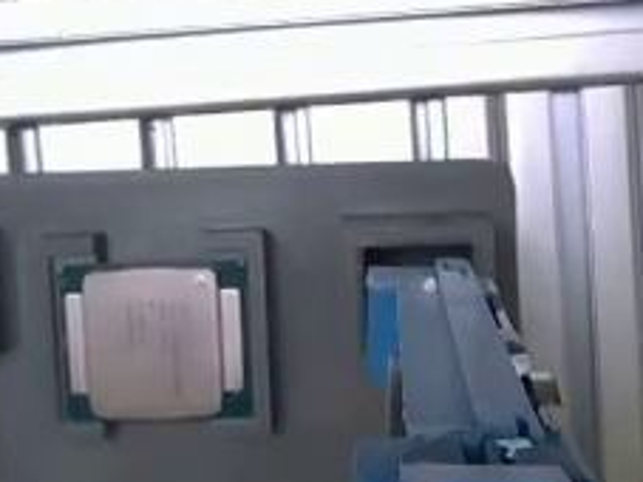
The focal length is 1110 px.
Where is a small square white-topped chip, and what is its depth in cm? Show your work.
Position in the image: (148, 318)
Edges: (152, 270), (152, 418)
Size in pixels = 418 − 270 = 148 px
Physical size ≈ 4.1 cm
Distance = focal length × physical size / size in pixels = 1110 × 4.1 / 148 = 30.8 cm
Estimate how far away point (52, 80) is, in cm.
32.4
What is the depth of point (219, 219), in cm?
31.9
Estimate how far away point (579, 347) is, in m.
0.327
